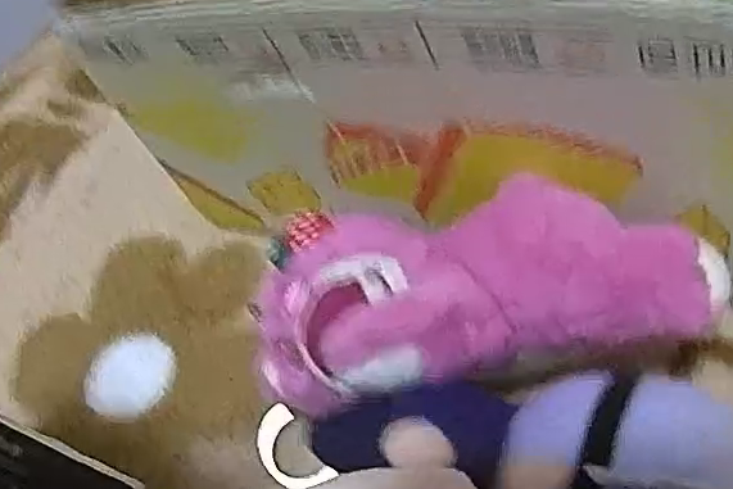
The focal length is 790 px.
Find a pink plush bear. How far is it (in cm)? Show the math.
Pixel: (378, 306)
Edge pixels: (261, 328), (696, 237)
Apparent size = sqrt((696 - 261)^2 + (328 - 237)^2) = 444 px
Actual size: about 10.9 cm
Distance = focal length * actual size / apparent size = 790 * 10.9 / 444 = 19.4 cm
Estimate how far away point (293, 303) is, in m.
0.195
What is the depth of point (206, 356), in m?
0.262
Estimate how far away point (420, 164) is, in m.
0.211
